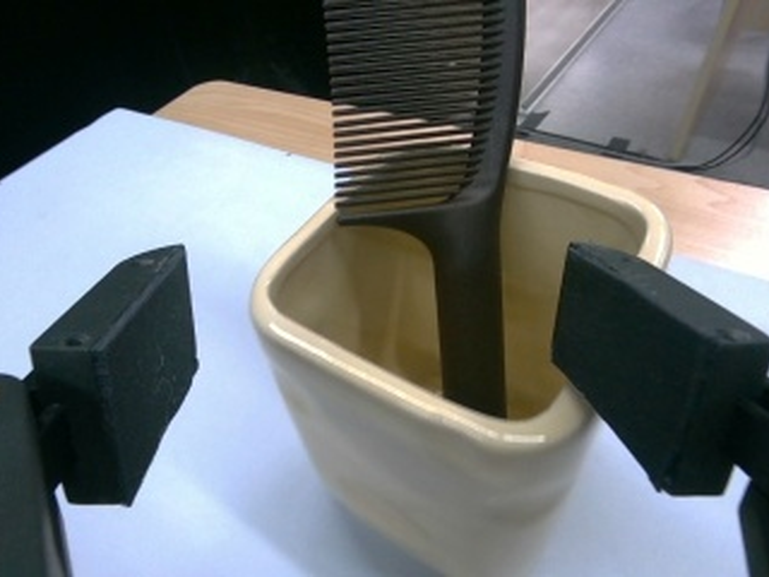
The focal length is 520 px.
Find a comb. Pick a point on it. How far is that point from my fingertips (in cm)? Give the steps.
Where the fingertips would meet: pixel (379, 318), depth ≈ 11.2 cm
Comb: pixel (428, 133), depth ≈ 13.4 cm
Ahead = object depth − fingertip depth = 13.4 − 11.2 = 2.2 cm
Right of the fingertips ≈ 1.4 cm
Down from the fingertips ≈ -4.6 cm
Distance = √(ahead² + right² + down²) = √(2.2² + 1.4² + (-4.6)²) = 5.3 cm
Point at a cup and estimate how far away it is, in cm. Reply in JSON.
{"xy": [395, 421], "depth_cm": 10.6}
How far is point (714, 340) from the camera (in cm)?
6.8
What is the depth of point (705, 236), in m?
0.288
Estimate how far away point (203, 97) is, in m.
0.497
